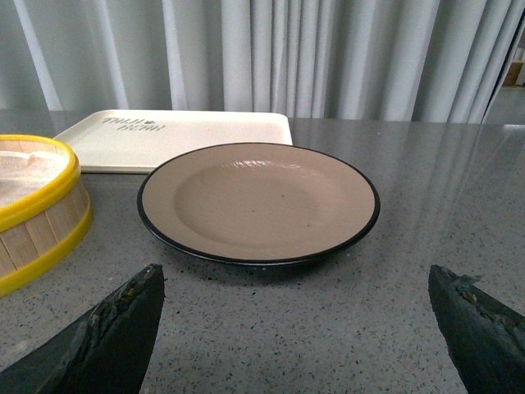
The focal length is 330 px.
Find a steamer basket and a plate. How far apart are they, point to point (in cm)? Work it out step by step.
Steamer basket: pixel (37, 213), depth ≈ 25.8 cm
Plate: pixel (258, 201), depth ≈ 34.1 cm
Gap across the image ≈ 17.6 cm
Depth gap = 34.1 − 25.8 = 8.3 cm
Straight-line distance = √(gap across the image² + depth gap²) = √(17.6² + 8.3²) = 19.5 cm
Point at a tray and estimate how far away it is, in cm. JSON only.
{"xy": [176, 135], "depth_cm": 58.9}
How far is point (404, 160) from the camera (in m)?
0.509
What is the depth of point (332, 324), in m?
0.236
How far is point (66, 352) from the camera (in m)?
0.064
